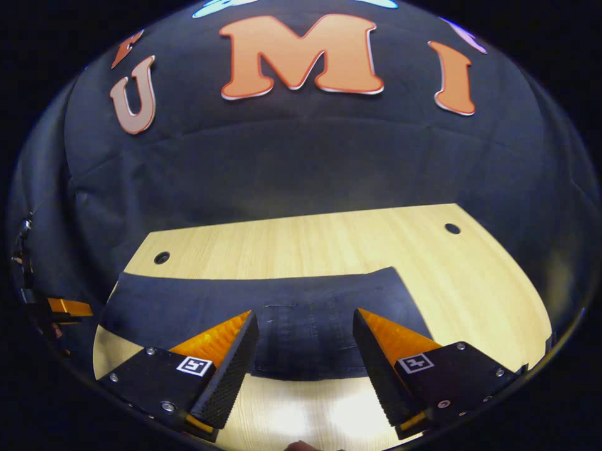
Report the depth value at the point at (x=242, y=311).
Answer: 32.8 cm
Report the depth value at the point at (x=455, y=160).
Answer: 46.7 cm
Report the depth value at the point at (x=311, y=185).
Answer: 53.8 cm
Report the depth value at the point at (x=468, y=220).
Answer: 52.5 cm
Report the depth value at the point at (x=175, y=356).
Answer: 6.5 cm
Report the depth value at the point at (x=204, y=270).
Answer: 44.8 cm
